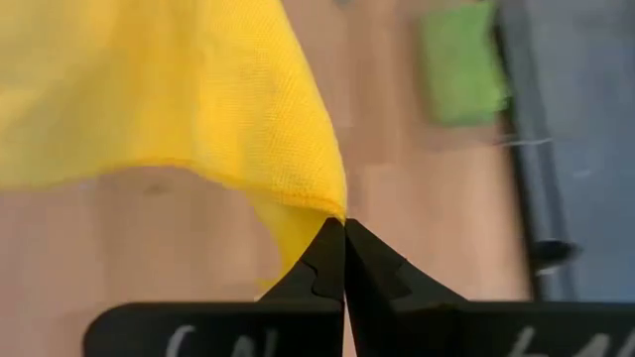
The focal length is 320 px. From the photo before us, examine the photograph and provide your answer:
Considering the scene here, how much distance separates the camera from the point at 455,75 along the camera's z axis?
413 millimetres

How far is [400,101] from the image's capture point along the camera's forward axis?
421 mm

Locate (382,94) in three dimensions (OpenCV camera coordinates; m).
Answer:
(0.084, -0.107, 0.413)

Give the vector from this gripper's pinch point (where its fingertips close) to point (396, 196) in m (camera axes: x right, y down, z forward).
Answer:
(0.090, 0.005, 0.299)

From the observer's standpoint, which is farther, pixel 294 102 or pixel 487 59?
pixel 487 59

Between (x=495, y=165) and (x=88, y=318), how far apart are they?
521 millimetres

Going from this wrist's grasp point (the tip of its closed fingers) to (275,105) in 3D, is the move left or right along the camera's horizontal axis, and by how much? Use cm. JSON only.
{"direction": "left", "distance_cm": 2.4}

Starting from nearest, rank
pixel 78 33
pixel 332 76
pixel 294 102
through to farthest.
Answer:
pixel 294 102, pixel 78 33, pixel 332 76

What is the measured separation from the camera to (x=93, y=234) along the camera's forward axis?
0.30 m

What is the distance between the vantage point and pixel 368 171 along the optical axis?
1.307 ft

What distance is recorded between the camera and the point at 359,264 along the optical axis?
81 mm

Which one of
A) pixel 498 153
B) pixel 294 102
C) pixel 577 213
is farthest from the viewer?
pixel 577 213

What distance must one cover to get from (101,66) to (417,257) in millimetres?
380

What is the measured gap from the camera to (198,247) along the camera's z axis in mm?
328

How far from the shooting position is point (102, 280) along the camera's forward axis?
300mm

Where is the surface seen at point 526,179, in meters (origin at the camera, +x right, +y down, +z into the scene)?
(0.306, 0.003, 0.469)

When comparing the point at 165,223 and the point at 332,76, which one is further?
the point at 332,76

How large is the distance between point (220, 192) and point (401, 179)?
222 millimetres

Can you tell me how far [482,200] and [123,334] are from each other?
1.606 ft

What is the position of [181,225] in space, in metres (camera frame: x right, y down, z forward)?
(-0.137, 0.048, 0.325)

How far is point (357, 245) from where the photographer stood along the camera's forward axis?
0.277 ft

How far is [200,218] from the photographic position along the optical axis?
0.33 m

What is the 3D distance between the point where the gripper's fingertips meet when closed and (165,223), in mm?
267

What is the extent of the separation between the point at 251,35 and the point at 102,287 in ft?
0.99

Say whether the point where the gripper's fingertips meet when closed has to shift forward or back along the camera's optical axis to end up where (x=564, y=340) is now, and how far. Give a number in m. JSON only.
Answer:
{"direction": "back", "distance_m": 0.074}

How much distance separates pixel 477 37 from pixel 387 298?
1.529 ft

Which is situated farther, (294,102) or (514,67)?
(514,67)
